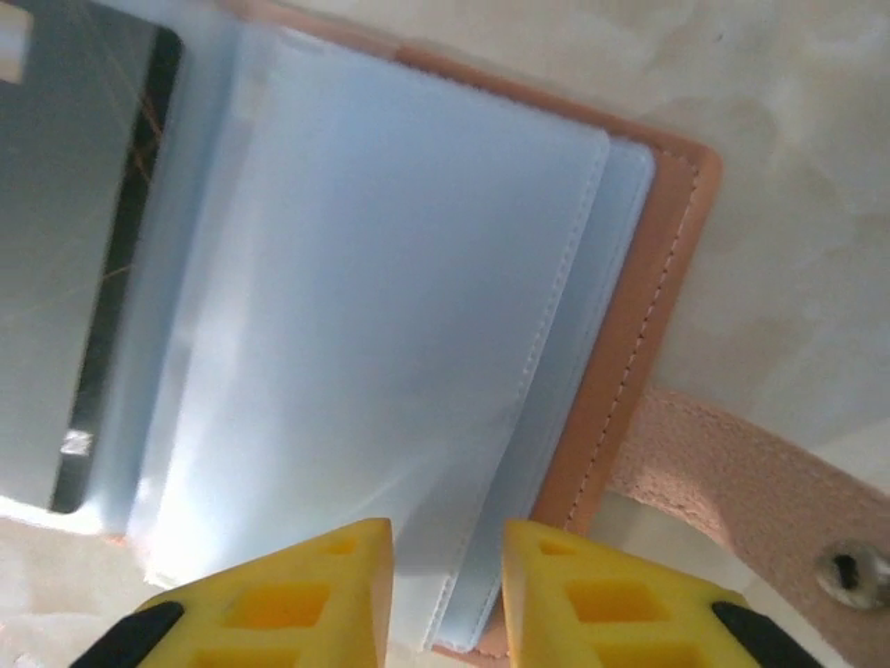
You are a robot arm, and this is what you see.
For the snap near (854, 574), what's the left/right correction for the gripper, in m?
0.068 m to the right.

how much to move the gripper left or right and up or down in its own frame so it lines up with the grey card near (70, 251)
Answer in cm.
6.4 cm to the left, then 4.6 cm up.

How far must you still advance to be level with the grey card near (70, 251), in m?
0.021 m.

